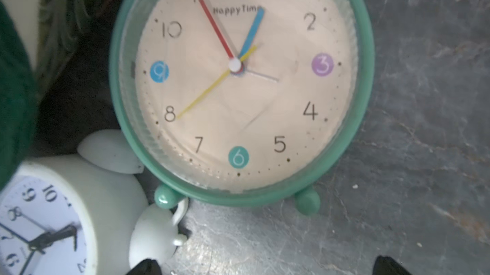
Taking image rows numbered from the top, is the row of the green alarm clock near (242, 50) minus the row of the white alarm clock near (40, 255) negative or positive?

negative

True or false: from the camera, it is false that the green alarm clock near (242, 50) is left of the white alarm clock near (40, 255)?

true

In the camera's view, which way, right or left, should the white alarm clock near (40, 255) be pushed to move it away from the gripper?

left

